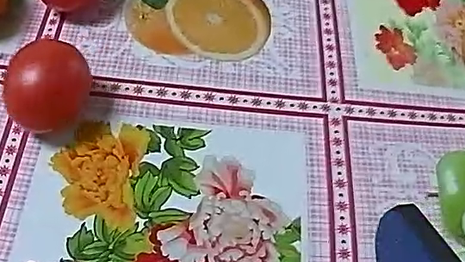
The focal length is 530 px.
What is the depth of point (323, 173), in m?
0.19
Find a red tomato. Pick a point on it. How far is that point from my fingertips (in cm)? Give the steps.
Where the fingertips would meet: at (163, 201), depth ≈ 12.9 cm
Red tomato: at (46, 86), depth ≈ 18.3 cm
Ahead = object depth - fingertip depth = 18.3 - 12.9 = 5.4 cm
Right of the fingertips ≈ -4.0 cm
Down from the fingertips ≈ -2.6 cm
Total distance = √(ahead² + right² + down²) = √(5.4² + (-4.0)² + (-2.6)²) = 7.2 cm
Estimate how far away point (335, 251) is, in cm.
16.6
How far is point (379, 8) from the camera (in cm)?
24.1
